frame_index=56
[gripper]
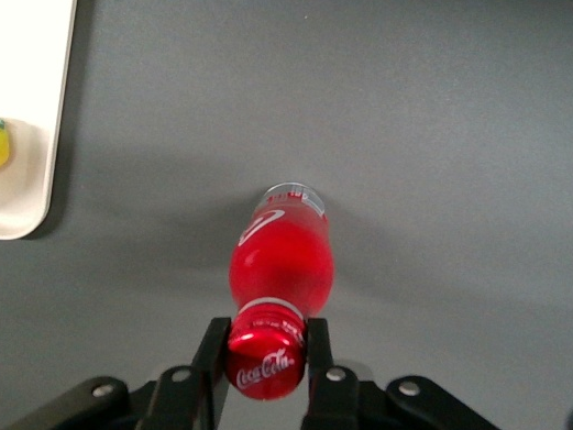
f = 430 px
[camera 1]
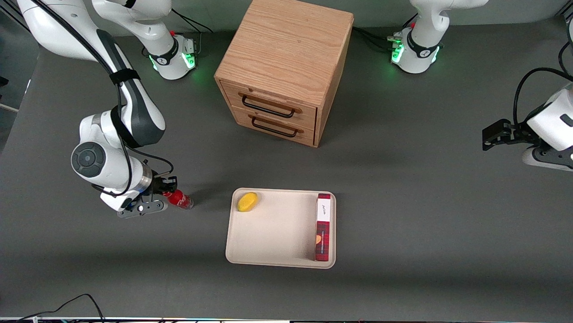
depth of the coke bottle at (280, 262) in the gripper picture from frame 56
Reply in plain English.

Approximately 18.2 centimeters.

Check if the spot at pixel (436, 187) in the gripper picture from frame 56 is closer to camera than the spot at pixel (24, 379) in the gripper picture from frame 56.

yes

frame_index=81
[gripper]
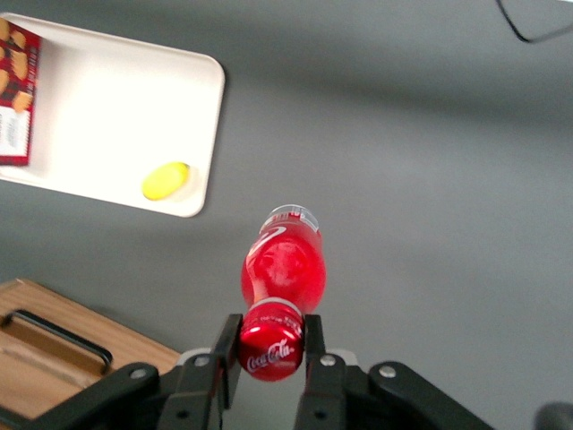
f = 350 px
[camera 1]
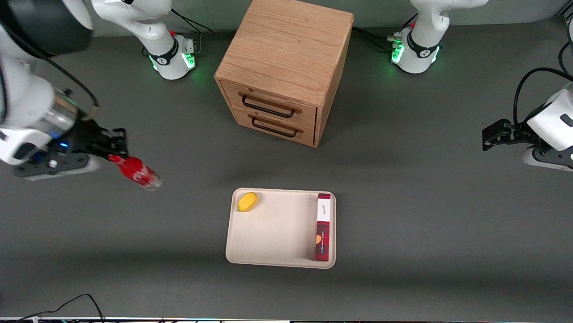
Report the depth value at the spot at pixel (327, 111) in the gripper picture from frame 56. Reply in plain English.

Depth: 29.1 centimeters.

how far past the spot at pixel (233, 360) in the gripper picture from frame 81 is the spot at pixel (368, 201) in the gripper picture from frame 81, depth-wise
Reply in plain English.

Estimated 46.0 centimeters.

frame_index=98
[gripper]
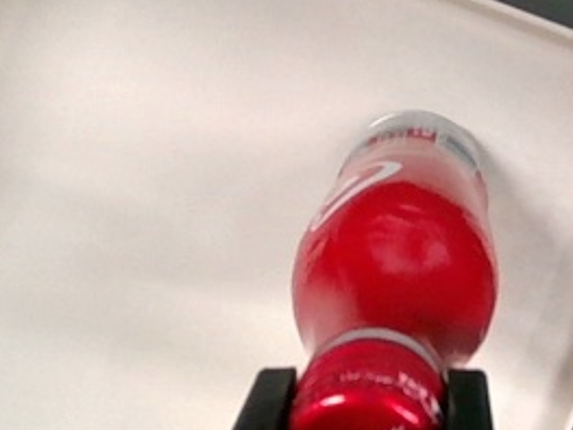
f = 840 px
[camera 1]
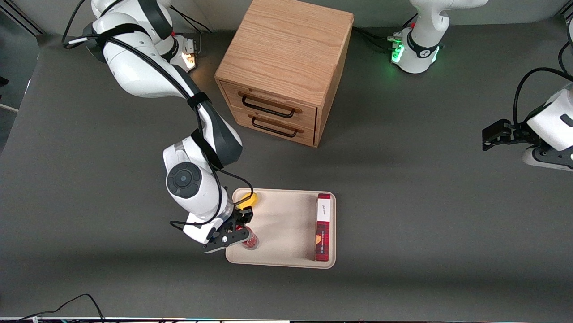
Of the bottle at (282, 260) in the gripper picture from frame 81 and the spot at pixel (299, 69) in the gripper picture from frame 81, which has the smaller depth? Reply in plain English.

It's the bottle at (282, 260) in the gripper picture from frame 81.

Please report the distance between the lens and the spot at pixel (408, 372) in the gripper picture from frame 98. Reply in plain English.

Maybe 14.2 centimeters.

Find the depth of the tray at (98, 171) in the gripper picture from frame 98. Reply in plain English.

About 34.3 centimeters.

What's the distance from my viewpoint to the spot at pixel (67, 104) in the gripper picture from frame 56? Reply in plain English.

The camera is 29.3 centimeters from the spot at pixel (67, 104) in the gripper picture from frame 56.

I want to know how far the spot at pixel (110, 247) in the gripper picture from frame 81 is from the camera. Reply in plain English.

Roughly 61.0 centimeters from the viewpoint.

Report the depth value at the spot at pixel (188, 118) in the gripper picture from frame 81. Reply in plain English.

Close to 57.2 centimeters.

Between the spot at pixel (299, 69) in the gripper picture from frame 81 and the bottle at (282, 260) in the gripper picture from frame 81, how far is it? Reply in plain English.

I get 45.6 centimeters.

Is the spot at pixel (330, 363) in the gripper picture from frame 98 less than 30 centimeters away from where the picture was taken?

yes

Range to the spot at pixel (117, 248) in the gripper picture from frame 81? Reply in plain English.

I'd estimate 61.0 centimeters.

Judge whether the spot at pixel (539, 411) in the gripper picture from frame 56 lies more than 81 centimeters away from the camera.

no

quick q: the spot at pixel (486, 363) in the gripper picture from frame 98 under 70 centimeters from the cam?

yes

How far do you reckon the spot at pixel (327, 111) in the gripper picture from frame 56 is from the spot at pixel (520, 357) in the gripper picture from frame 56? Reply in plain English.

I'd say 24.7 centimeters.

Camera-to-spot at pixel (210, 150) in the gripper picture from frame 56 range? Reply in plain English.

Close to 29.9 centimeters.

